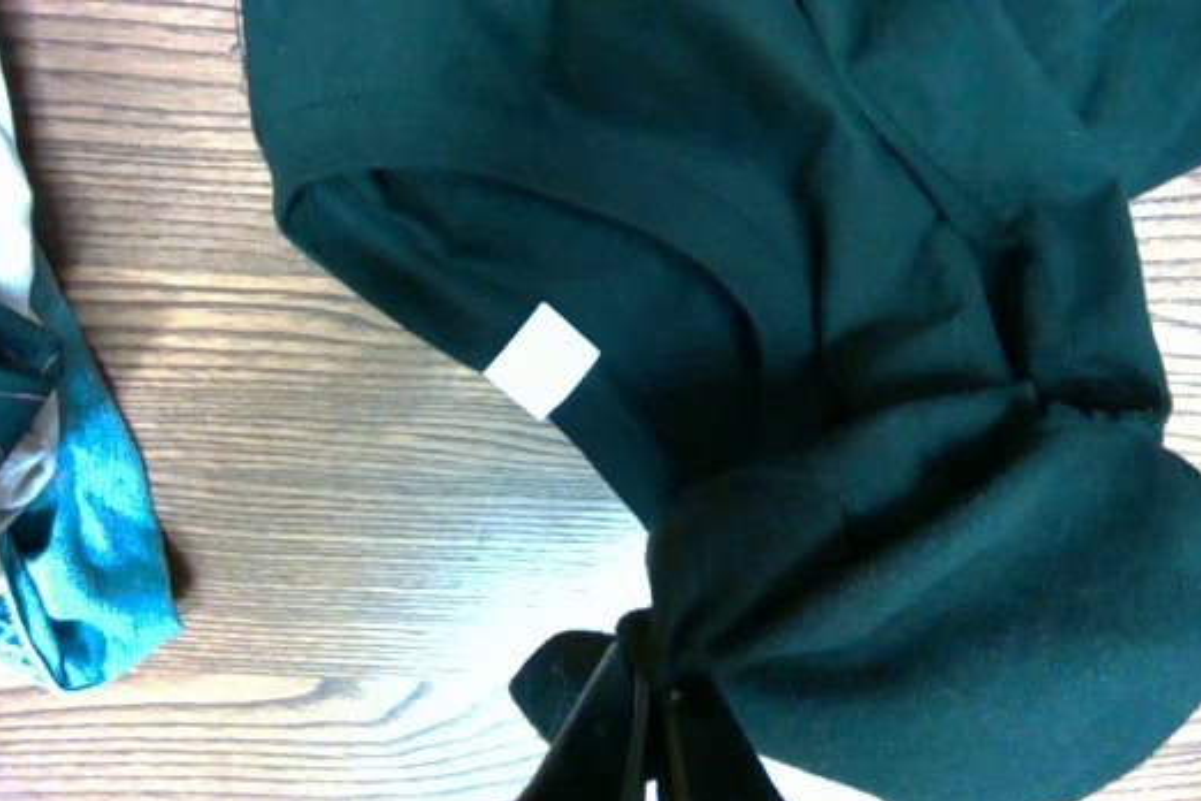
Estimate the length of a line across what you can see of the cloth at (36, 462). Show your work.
Actual size ≈ 19.6 cm
Edges: (1, 78), (57, 687)
Size in pixels = √((57 - 1)² + (687 - 78)²) = 612 px
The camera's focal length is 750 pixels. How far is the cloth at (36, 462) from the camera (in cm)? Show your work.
Distance = focal length × actual size / size in pixels = 750 × 19.6 / 612 = 24.0 cm
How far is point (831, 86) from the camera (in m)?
0.227
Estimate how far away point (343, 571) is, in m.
0.286
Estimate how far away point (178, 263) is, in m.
0.249
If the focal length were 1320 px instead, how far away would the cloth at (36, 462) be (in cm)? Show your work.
Distance = focal length × actual size / size in pixels = 1320 × 19.6 / 612 = 42.3 cm
